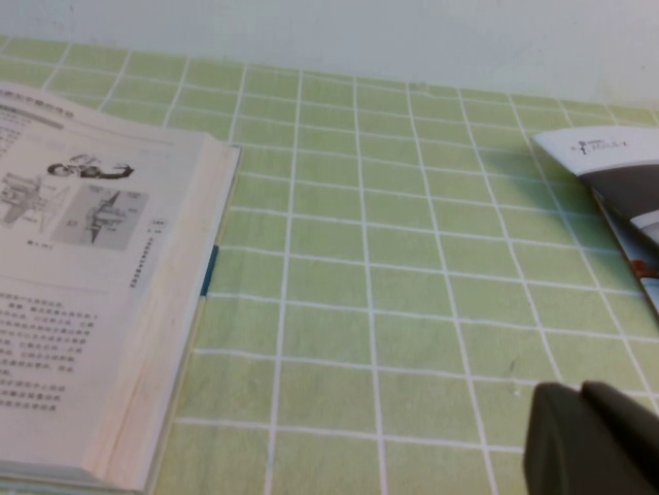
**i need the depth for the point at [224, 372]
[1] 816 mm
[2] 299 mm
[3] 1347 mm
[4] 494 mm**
[2]

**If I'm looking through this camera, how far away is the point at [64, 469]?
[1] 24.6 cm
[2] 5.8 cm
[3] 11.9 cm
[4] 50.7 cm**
[1]

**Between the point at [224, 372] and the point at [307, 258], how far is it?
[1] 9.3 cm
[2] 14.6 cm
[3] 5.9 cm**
[1]

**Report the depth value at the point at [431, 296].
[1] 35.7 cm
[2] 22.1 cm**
[1]

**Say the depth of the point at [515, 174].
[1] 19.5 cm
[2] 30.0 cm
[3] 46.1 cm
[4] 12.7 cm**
[3]

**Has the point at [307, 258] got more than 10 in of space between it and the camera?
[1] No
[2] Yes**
[2]

